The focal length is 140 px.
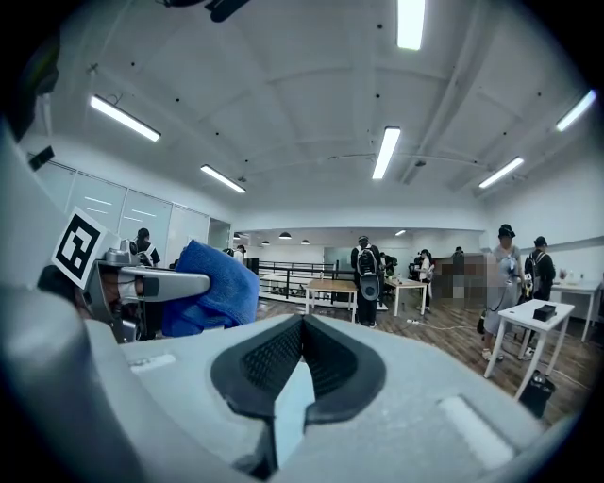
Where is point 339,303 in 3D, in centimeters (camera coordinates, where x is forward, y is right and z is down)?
(354.2, 91.5, 158.4)

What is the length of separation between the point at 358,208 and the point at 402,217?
1209 millimetres

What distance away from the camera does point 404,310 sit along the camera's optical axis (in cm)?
293.9

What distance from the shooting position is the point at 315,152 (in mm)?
2936

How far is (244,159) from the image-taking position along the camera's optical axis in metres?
3.172

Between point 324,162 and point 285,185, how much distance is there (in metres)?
1.432

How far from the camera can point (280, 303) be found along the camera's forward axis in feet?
12.112

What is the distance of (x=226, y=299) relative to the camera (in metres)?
0.178

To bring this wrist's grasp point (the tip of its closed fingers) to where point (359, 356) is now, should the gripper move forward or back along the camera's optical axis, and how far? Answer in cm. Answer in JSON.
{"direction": "back", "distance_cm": 4.8}

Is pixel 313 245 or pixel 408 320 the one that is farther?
pixel 313 245

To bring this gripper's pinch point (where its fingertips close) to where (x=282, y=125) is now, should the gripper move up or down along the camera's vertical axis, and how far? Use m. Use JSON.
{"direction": "up", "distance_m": 2.308}

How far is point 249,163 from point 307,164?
1.523m

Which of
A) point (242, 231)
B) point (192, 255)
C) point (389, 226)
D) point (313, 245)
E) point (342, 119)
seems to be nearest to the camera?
point (192, 255)

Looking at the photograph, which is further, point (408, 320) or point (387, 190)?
point (387, 190)

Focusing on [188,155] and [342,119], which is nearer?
[342,119]

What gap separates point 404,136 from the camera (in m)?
1.986

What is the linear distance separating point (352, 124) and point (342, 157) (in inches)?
30.70

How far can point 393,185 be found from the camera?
3390mm

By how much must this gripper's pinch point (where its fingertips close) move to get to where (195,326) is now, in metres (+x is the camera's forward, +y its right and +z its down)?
(0.031, -0.129, 0.052)

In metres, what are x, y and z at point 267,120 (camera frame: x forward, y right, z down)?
(2.111, -0.688, -2.290)

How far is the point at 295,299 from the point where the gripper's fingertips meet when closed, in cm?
415.0

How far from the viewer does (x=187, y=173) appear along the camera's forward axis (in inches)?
108.83

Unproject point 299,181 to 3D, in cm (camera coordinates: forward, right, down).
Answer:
(405.6, -14.9, -185.4)

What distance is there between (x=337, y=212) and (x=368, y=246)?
1628 mm

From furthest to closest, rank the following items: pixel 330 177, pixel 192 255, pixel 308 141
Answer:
pixel 330 177
pixel 308 141
pixel 192 255

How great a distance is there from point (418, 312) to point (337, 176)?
416.5cm

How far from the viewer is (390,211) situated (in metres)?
3.370
